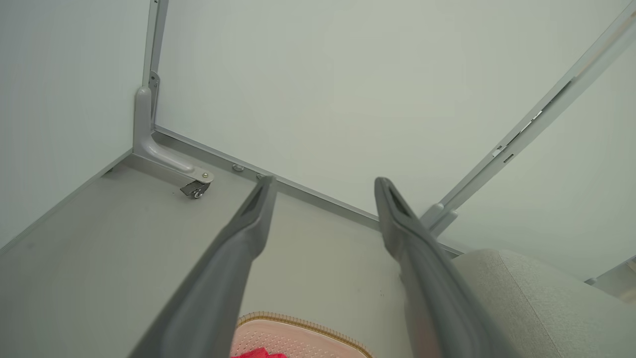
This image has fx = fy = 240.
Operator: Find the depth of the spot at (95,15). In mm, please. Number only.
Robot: 322
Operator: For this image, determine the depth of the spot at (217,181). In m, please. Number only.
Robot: 0.734
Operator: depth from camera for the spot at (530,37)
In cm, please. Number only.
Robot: 52.1
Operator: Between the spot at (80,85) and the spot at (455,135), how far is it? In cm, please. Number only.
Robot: 80.8
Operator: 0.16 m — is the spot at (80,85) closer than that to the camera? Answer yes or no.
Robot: No.
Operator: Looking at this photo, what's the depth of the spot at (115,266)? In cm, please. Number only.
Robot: 45.4
